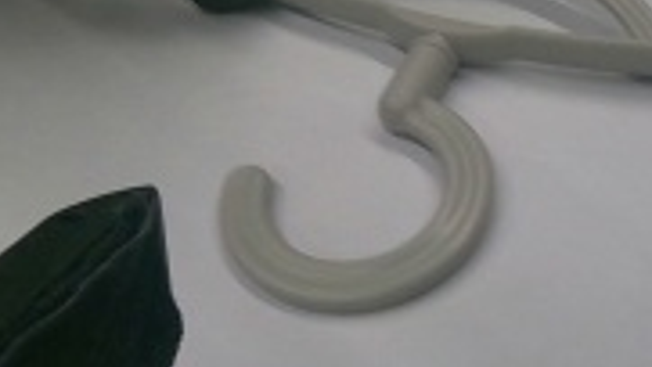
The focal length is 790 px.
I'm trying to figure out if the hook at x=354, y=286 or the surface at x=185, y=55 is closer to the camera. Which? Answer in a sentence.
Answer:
Checking the hook at x=354, y=286 against the surface at x=185, y=55, the one with less depth is the hook at x=354, y=286.
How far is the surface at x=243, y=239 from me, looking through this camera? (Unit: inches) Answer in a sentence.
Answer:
The camera is separated from the surface at x=243, y=239 by 7.3 inches.
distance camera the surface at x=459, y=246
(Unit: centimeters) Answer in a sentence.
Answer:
The surface at x=459, y=246 has a depth from the camera of 17.6 centimeters.
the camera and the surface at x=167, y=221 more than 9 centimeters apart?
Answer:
Yes.
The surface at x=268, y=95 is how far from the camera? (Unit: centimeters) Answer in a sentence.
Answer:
The camera is separated from the surface at x=268, y=95 by 22.0 centimeters.
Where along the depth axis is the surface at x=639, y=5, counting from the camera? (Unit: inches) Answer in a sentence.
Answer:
The depth of the surface at x=639, y=5 is 8.7 inches.
